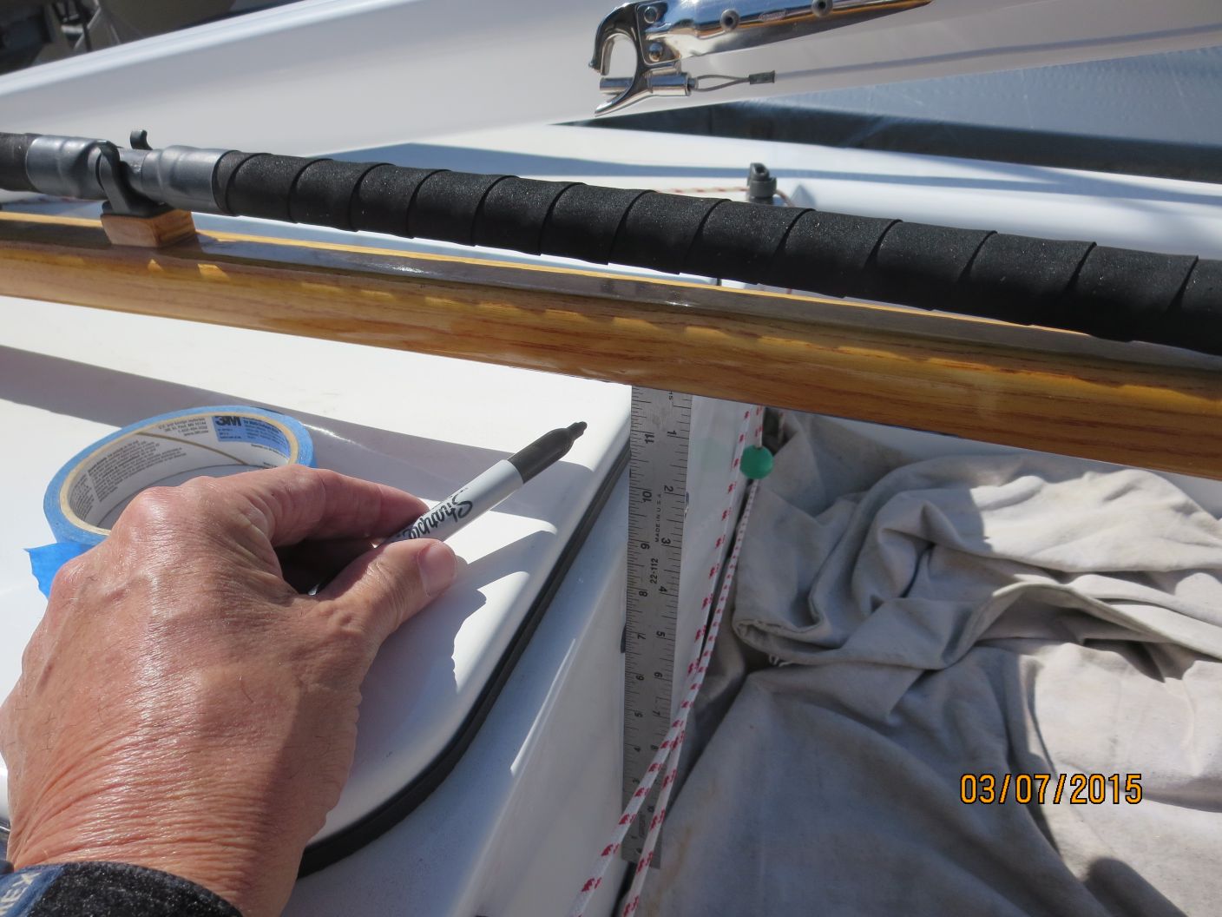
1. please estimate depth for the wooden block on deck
approx. 613mm
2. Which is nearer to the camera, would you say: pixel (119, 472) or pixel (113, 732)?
pixel (113, 732)
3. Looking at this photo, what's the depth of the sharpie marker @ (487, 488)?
approx. 502mm
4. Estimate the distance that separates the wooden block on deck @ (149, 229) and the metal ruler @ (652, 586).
approx. 341mm
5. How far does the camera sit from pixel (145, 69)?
approx. 794mm
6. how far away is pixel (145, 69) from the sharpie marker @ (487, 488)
approx. 499mm
